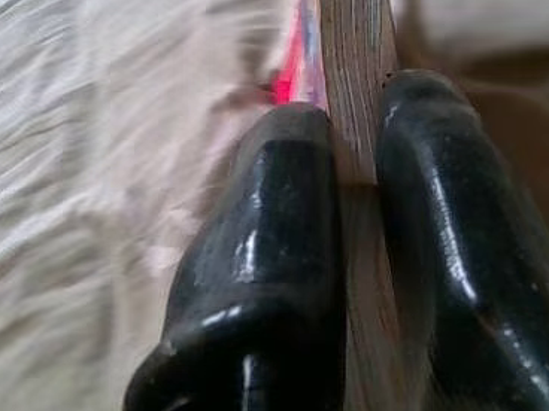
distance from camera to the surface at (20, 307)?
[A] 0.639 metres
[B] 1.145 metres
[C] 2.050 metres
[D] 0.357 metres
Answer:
[D]
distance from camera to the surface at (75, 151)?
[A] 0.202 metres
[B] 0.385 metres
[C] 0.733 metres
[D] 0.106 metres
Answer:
[B]
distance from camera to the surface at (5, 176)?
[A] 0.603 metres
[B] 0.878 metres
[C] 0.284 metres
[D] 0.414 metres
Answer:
[D]
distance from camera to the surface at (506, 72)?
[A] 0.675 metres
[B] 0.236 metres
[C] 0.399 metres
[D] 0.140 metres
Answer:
[B]
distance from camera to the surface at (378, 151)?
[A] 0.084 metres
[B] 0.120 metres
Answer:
[A]
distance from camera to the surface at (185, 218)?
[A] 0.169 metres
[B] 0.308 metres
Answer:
[B]
